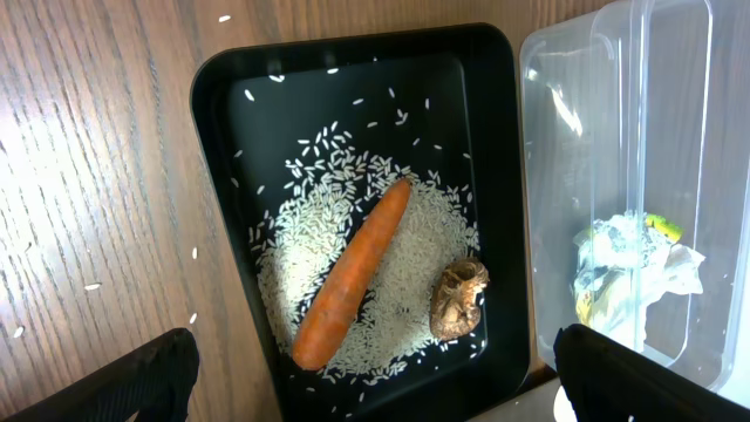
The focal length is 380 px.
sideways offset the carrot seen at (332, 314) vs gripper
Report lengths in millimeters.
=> left: 27
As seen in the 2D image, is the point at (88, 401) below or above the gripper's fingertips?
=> below
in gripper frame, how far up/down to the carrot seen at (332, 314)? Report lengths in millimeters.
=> down: 86
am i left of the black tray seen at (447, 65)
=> yes
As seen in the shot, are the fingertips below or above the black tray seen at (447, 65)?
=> below
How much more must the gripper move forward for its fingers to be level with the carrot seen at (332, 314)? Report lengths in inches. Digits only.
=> 4.3
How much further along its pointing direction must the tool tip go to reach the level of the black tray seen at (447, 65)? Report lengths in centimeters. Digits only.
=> 20.5
